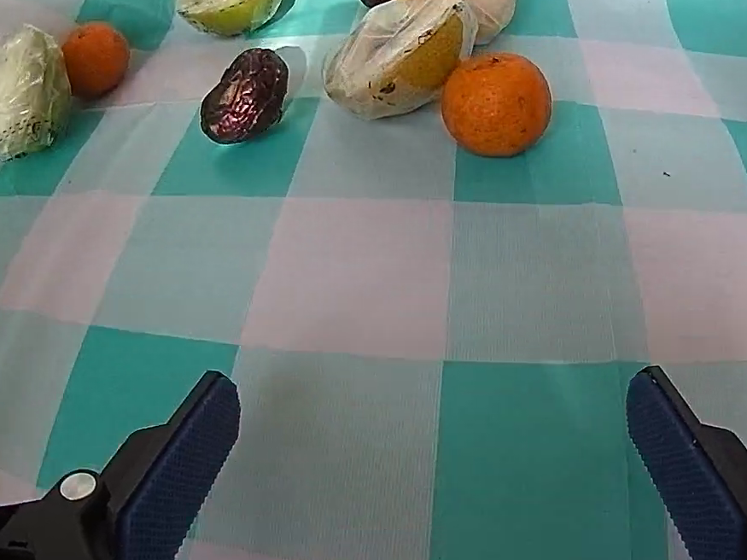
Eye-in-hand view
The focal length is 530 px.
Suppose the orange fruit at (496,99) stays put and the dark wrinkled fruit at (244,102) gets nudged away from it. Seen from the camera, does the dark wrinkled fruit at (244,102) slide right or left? Left
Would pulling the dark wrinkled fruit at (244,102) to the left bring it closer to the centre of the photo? No
